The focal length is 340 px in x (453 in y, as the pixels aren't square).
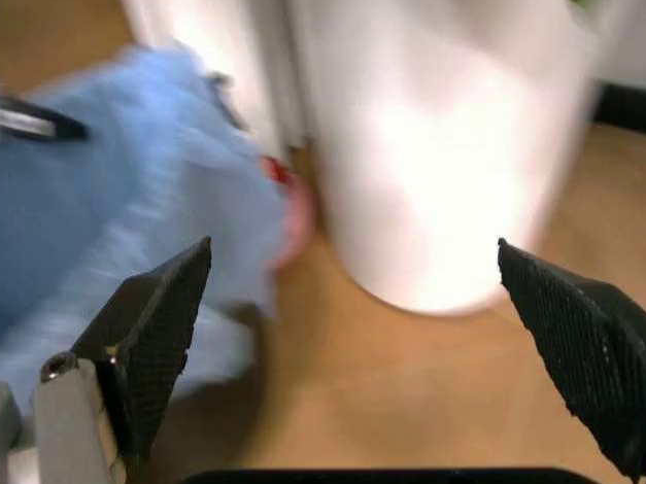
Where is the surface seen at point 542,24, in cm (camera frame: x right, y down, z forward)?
(17.7, -13.2, 27.1)

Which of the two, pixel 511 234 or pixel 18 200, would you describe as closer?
pixel 18 200

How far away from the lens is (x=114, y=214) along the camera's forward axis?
336 millimetres

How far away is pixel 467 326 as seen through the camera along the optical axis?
47.2cm

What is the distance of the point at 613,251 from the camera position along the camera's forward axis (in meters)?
0.501

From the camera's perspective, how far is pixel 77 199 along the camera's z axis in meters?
0.319

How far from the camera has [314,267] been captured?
22.35 inches

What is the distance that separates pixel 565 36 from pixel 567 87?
0.058m

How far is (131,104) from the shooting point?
0.933ft

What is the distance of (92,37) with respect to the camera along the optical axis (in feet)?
2.049

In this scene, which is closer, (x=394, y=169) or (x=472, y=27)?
(x=472, y=27)

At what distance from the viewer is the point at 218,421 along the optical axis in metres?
0.451

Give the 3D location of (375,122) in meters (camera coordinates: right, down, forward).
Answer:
(0.054, -0.092, 0.346)

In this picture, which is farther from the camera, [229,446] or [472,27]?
[229,446]

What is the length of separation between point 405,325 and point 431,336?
0.120 feet

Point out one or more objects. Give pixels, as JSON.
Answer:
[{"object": "bag", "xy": [105, 233]}]

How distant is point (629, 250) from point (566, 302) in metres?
0.570

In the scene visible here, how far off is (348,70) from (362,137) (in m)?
0.057
